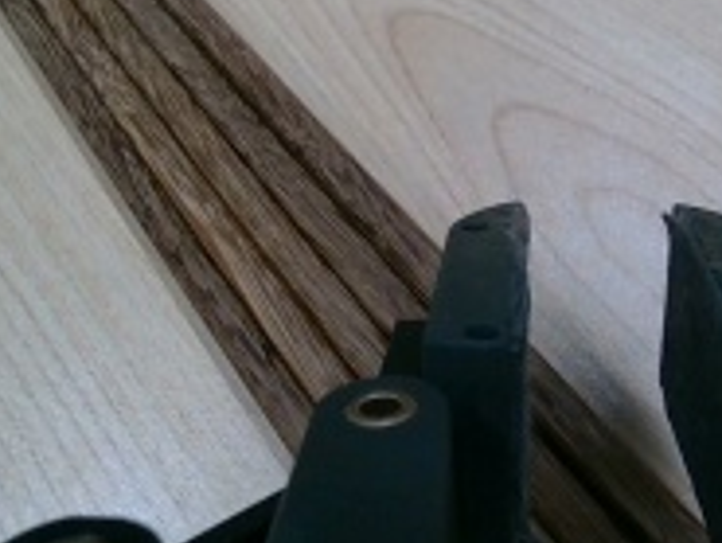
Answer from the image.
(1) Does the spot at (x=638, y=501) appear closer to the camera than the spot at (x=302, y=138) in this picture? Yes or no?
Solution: yes
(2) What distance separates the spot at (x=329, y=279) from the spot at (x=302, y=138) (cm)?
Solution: Estimated: 2.7 cm.
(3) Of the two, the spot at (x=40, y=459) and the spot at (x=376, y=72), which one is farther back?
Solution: I'd go with the spot at (x=376, y=72).
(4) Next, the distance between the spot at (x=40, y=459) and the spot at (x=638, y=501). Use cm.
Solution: It comes to 8.4 cm.
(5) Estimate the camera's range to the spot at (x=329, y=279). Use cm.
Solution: About 13.2 cm.
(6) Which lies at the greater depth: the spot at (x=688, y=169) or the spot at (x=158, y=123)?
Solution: It would be the spot at (x=158, y=123).
